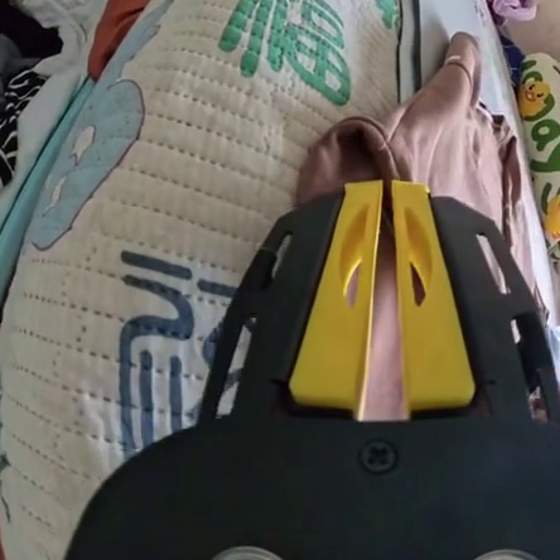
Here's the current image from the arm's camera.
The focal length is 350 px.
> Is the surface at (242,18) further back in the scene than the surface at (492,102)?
No.
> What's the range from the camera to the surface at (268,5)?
It's roughly 155 mm from the lens.
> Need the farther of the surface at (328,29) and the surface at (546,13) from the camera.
I think the surface at (546,13).
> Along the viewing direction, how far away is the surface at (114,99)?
It's roughly 136 mm from the lens.
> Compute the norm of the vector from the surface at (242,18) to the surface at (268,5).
Approximately 22 mm.
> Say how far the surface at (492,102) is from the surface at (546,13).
1586 mm or so.
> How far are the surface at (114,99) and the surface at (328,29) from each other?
Estimated: 134 mm.
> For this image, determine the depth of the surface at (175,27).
Somewhere near 143 mm.
